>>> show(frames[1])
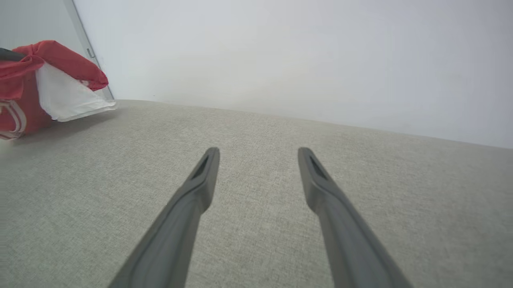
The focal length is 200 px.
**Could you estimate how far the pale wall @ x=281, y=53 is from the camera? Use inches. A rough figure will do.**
about 20in

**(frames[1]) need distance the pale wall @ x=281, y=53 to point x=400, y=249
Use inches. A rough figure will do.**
about 19in

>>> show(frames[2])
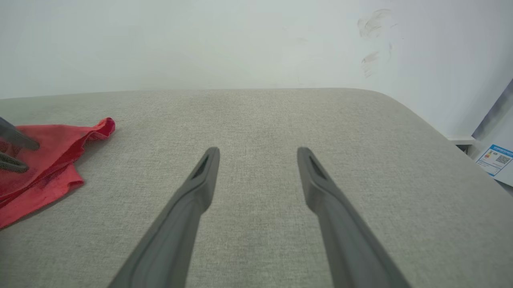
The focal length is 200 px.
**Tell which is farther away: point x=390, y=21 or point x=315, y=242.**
point x=390, y=21

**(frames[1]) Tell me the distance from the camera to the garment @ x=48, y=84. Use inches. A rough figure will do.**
about 12in

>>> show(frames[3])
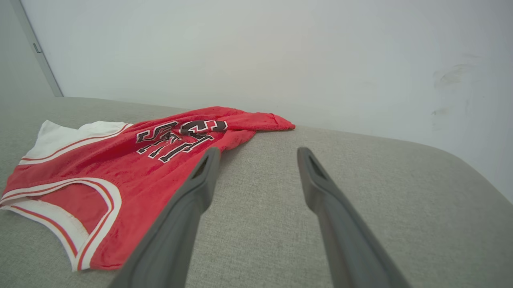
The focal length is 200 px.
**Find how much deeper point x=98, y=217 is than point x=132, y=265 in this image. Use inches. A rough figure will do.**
about 6in

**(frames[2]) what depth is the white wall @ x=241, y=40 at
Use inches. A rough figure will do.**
about 21in

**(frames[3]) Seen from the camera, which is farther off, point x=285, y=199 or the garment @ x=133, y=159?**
the garment @ x=133, y=159

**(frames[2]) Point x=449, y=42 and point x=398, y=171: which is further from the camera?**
point x=449, y=42

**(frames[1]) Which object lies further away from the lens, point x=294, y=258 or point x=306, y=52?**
point x=306, y=52

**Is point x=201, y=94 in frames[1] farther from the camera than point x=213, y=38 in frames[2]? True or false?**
true

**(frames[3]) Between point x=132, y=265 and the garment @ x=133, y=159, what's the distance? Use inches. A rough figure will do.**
about 11in

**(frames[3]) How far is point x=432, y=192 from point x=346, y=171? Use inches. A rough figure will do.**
about 5in

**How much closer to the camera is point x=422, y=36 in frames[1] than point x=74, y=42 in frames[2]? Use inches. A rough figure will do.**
6in

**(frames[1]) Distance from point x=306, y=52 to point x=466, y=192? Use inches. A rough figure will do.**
about 16in

